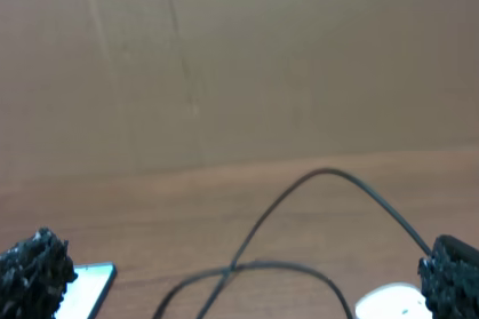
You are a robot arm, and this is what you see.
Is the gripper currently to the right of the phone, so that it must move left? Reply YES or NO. YES
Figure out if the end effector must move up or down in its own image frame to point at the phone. down
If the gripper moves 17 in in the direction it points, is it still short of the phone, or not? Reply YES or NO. NO
